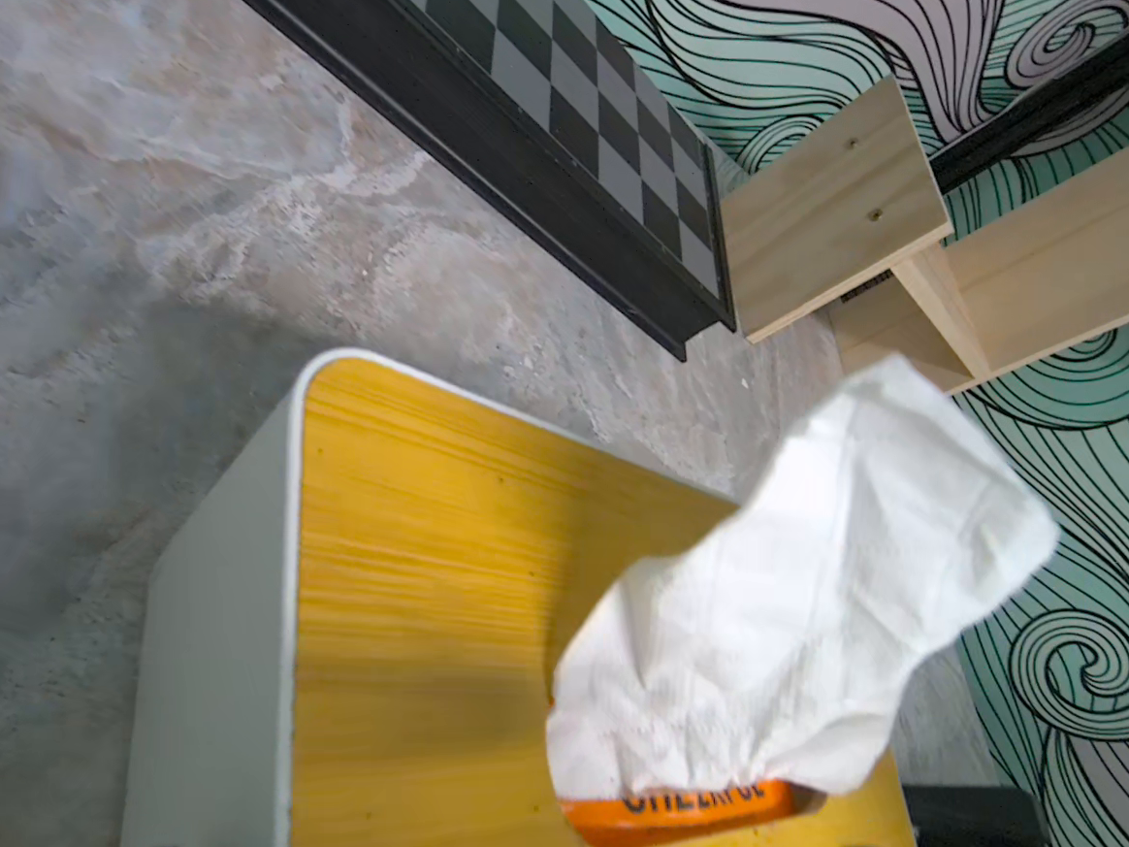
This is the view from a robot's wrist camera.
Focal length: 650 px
How wide is the tissue located at x=735, y=668, for grasping purposes? Tell me briefly. -> About 0.089 m across.
